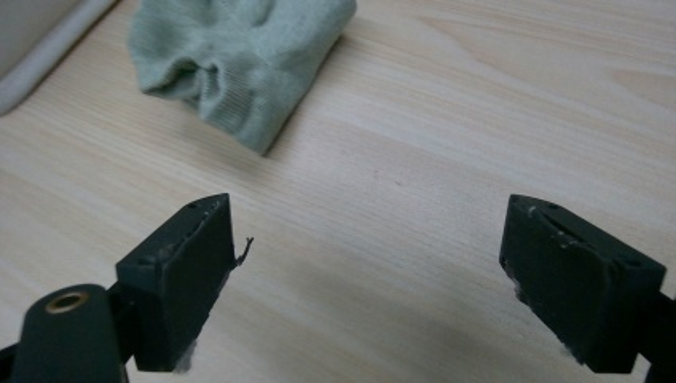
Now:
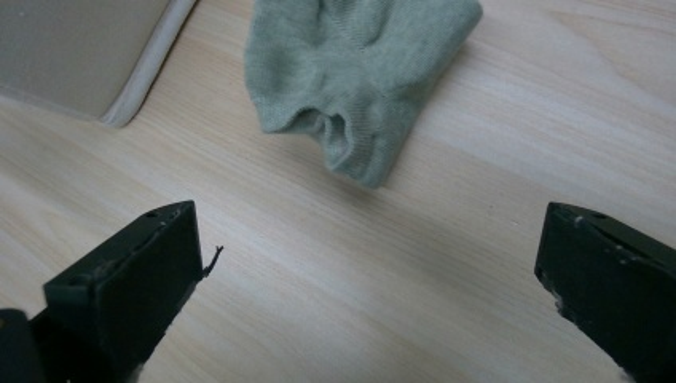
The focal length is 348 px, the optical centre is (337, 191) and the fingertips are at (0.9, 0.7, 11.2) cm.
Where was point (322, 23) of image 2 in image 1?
[213, 5]
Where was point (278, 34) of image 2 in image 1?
[168, 10]
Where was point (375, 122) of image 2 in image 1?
[254, 80]
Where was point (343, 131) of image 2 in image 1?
[216, 79]
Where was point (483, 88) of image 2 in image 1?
[366, 72]
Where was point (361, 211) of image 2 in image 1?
[246, 184]
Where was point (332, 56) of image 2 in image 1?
[221, 34]
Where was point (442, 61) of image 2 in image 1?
[321, 36]
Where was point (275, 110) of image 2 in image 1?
[153, 67]
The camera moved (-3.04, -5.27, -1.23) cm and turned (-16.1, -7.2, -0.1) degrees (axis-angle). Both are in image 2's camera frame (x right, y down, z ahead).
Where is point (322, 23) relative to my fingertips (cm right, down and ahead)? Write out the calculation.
Same point in image 1: (213, 5)
Lens distortion: small
Without the rotation = (213, 5) rotated by (16.1, 7.2, 0.1) degrees = (239, -136)
Shift in y = -136 − 23 = -159 px
Pixels from centre = -136 − 191 = -327 px
Depth = (focal length × move down − pixels from centre × move ahead) / shift = (348 × (-5.27) − (-327) × (-1.23)) / (-159) = (-1833.96 − 402.21) / (-159) = -2236.17 / (-159) = 14.1 cm
Right of the camera = (x − centre x) × depth / focal length = (322 − 337) × 14.1 / 348 = -0.6 cm
Down from the camera = (y − centre y) × depth / focal length = (23 − 191) × 14.1 / 348 = -6.8 cm
Offset = (right, down, depth) − fingertips = (-0.6, -6.8, 14.1) − (0.9, 0.7, 11.2) = (-1.5, -7.5, 2.9) cm
Would closing now pinch that exact spot? no
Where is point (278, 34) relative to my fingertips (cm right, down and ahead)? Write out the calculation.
Same point in image 1: (168, 10)
Lens distortion: small
Without the rotation = (168, 10) rotated by (16.1, 7.2, 0.1) degrees = (190, -124)
Shift in y = -124 − 34 = -158 px
Pixels from centre = -124 − 191 = -315 px
Depth = (focal length × move down − pixels from centre × move ahead) / shift = (348 × (-5.27) − (-315) × (-1.23)) / (-158) = (-1833.96 − 387.45) / (-158) = -2221.41 / (-158) = 14.1 cm
Right of the camera = (x − centre x) × depth / focal length = (278 − 337) × 14.1 / 348 = -2.4 cm
Down from the camera = (y − centre y) × depth / focal length = (34 − 191) × 14.1 / 348 = -6.4 cm
Offset = (right, down, depth) − fingertips = (-2.4, -6.4, 14.1) − (0.9, 0.7, 11.2) = (-3.3, -7.1, 2.9) cm
Would closing now pinch that exact spot? no
